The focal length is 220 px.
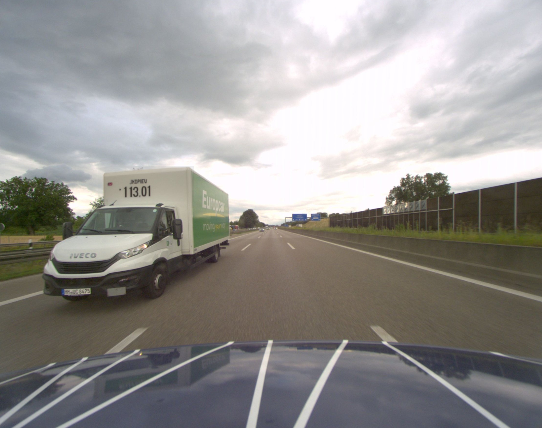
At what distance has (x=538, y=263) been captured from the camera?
189 inches

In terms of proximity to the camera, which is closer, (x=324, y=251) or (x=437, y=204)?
(x=324, y=251)

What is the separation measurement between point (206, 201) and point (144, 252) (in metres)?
3.54

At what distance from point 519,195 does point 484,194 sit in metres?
4.87

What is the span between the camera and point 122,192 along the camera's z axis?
21.5 ft

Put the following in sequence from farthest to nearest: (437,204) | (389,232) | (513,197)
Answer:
(437,204)
(513,197)
(389,232)

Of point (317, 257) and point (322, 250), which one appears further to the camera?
point (322, 250)

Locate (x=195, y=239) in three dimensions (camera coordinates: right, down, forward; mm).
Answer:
(-2308, 786, 6611)

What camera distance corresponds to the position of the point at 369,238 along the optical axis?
1338 centimetres

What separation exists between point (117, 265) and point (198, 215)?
306 cm

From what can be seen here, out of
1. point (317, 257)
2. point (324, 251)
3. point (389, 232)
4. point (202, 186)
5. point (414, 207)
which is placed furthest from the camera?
point (414, 207)

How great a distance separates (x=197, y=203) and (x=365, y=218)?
76.6 m

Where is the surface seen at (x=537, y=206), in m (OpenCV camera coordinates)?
(31.09, -0.86, 26.22)

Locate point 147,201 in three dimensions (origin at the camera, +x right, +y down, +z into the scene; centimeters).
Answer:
(-364, -35, 652)

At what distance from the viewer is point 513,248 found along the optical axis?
616 centimetres

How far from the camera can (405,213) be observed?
53.1 meters

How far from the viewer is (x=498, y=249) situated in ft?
20.6

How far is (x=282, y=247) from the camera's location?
1751 cm

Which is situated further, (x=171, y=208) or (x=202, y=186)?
(x=202, y=186)

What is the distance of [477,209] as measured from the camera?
112 feet

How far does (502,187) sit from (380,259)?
3352 cm

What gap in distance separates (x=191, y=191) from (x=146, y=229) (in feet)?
5.42

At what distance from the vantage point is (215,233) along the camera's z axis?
9185 mm
